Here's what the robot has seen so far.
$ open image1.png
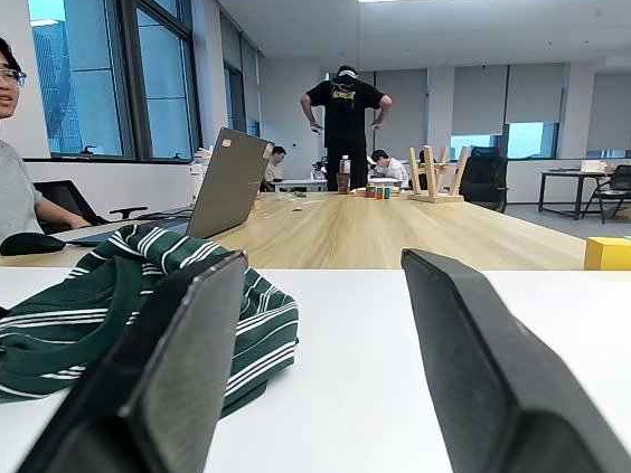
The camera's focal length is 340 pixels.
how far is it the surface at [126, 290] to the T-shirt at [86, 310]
1.3 in.
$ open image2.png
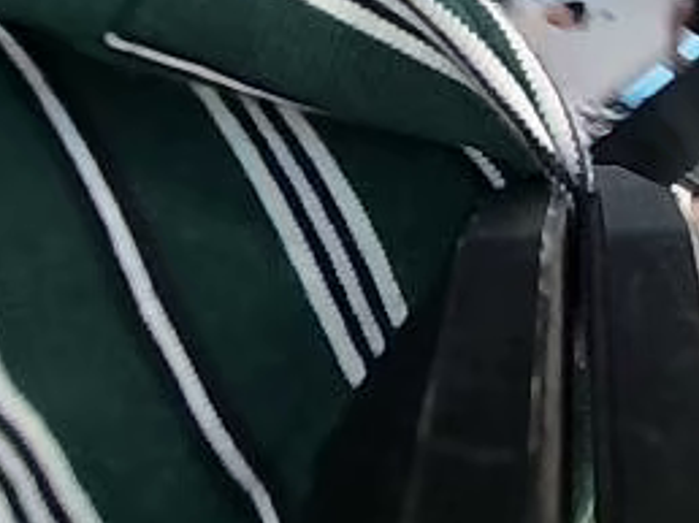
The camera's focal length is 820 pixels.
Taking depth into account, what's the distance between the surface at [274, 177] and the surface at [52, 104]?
1.2 in.
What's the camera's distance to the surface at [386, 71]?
3.6 in.
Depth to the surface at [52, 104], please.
4.5 in.
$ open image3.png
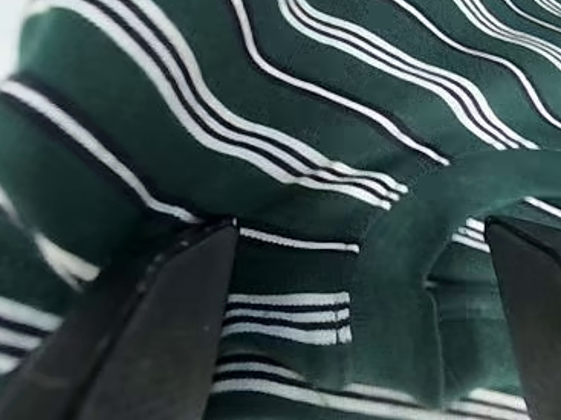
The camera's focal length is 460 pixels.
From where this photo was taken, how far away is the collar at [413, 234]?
4.6 in.
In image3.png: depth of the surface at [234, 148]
4.1 in.
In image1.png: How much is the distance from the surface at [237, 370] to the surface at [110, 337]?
4.1 in.
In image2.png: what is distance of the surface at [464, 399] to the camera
2.4 in.
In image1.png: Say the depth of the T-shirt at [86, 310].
10.3 in.
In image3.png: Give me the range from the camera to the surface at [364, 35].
4.9 in.
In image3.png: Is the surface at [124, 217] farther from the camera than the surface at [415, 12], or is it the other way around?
The surface at [415, 12].
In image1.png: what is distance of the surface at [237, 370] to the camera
8.4 in.
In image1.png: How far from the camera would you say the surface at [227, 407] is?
7.7 in.
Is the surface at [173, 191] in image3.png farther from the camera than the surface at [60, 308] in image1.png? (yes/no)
No.
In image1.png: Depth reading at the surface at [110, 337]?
9.5 in.
